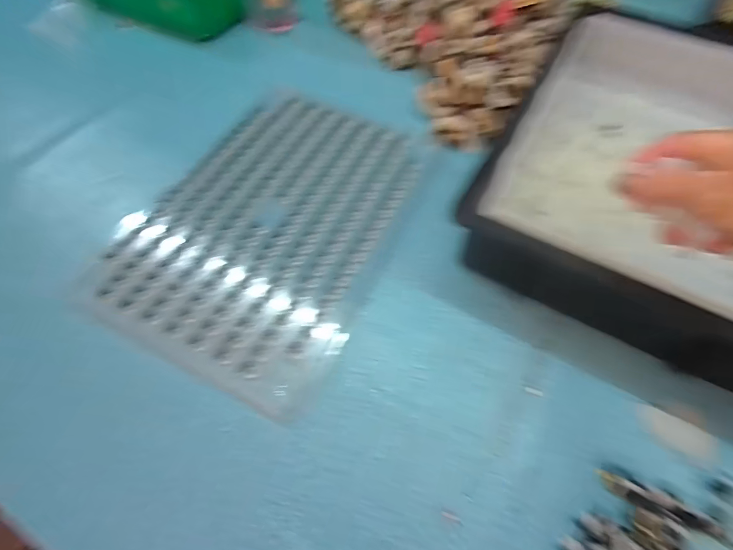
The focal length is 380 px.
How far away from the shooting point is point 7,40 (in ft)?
1.634

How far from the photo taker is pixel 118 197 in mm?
614

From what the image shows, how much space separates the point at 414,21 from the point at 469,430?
0.563 metres

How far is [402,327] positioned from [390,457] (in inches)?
4.50

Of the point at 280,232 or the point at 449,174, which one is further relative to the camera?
the point at 449,174

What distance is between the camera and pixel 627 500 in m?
0.289

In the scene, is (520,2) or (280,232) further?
(520,2)

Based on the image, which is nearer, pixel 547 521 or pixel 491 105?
pixel 547 521

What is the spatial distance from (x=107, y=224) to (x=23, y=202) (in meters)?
0.244

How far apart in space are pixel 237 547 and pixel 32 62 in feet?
2.196

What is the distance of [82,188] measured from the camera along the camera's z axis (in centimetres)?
51.8

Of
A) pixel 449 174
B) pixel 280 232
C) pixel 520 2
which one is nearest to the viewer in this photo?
pixel 280 232

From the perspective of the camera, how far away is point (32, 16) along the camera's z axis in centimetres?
58.3

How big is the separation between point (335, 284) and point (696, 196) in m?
0.288

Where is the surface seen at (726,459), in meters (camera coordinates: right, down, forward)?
(0.291, 0.149, 0.309)

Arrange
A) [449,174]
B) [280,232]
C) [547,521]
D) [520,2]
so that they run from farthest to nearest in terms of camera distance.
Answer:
[520,2] > [449,174] > [280,232] > [547,521]

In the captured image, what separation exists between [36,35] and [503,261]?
739mm

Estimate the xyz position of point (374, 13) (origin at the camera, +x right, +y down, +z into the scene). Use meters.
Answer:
(0.013, -0.427, 0.624)

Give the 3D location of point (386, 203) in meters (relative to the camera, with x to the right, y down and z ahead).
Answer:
(0.024, -0.083, 0.445)

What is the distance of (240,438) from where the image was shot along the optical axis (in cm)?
31.6

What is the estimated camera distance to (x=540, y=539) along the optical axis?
0.911 feet

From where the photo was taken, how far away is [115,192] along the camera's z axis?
1.962 feet

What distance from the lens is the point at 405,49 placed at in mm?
570
